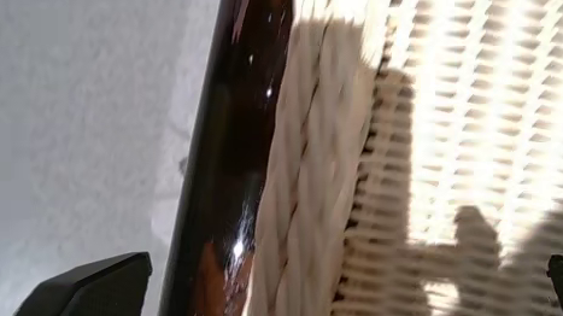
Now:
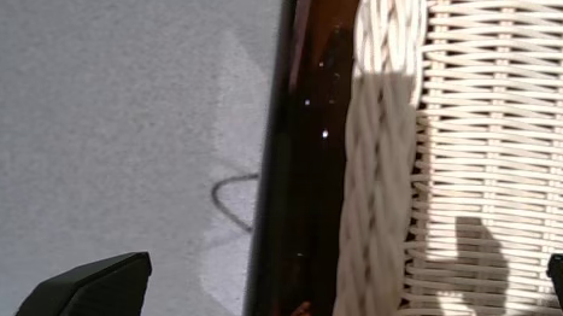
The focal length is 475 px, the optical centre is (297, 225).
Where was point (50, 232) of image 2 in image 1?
out of view
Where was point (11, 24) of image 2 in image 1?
out of view
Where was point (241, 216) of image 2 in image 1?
hidden
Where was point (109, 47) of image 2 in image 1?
out of view
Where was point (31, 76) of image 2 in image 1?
out of view
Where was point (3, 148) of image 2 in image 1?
out of view
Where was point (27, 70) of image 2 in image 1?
out of view
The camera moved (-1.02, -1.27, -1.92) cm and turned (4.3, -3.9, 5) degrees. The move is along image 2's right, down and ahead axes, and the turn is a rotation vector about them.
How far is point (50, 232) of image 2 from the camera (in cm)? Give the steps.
Match in image 1: out of view, so can't triangulate
Depth ~ 52.0 cm
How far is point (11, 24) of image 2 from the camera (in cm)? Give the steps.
Match in image 1: out of view, so can't triangulate
Depth ~ 52.8 cm
